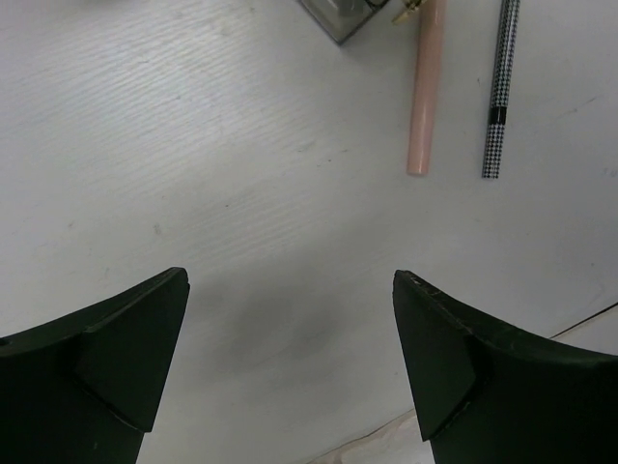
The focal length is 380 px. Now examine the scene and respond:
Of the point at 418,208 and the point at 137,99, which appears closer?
the point at 137,99

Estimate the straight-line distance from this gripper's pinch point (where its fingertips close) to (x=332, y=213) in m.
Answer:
0.101

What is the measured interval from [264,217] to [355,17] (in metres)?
0.130

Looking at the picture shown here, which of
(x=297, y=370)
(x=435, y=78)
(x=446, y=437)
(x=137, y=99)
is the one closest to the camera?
(x=446, y=437)

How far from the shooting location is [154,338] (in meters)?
0.119

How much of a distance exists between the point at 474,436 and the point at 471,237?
20.3 cm

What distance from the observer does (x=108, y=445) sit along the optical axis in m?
0.092

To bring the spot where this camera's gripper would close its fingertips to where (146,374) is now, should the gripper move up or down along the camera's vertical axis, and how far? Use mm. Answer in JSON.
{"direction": "down", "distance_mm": 25}

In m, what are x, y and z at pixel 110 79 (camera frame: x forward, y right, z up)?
(0.209, -0.107, 0.087)

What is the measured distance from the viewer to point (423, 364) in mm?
111

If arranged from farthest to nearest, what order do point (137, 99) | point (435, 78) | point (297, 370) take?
point (297, 370) → point (435, 78) → point (137, 99)

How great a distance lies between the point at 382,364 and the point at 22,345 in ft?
0.773

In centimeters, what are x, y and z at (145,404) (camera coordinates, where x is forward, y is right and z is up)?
(11.2, -4.7, -5.0)

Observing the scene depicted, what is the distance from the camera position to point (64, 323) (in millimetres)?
90

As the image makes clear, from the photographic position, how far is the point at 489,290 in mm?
271

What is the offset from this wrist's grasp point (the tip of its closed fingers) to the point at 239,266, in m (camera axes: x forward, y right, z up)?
(0.090, -0.034, -0.003)

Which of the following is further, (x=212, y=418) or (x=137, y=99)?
(x=212, y=418)

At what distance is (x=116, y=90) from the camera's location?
0.211 metres

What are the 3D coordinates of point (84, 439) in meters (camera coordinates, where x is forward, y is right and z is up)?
(0.082, -0.048, -0.045)

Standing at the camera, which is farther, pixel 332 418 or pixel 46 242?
pixel 332 418

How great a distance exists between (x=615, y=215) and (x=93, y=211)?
14.09 inches

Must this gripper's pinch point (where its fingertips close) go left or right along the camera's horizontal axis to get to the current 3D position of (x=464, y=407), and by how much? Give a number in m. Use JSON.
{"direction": "right", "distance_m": 0.041}

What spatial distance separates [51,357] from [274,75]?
0.194 m

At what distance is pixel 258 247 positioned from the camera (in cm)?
23.9

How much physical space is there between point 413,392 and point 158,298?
0.088 metres

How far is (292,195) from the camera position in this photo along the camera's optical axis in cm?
23.7

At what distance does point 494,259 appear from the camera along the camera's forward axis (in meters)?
0.267
